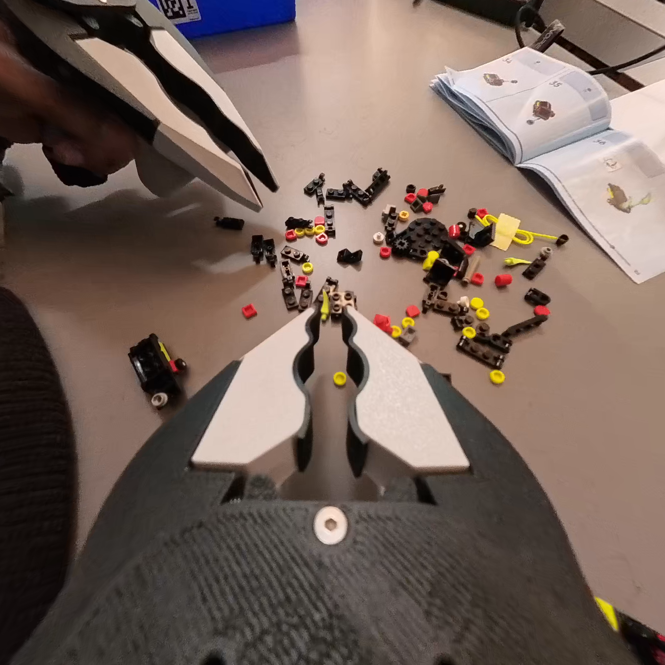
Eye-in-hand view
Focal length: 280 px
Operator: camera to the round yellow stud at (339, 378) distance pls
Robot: 17.3cm
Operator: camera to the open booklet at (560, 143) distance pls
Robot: 24.8cm
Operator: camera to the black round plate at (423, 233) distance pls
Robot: 21.1cm
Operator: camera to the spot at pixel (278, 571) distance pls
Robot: 4.4cm
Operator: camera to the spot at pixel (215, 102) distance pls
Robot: 17.2cm
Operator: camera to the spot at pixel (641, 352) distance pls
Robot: 17.6cm
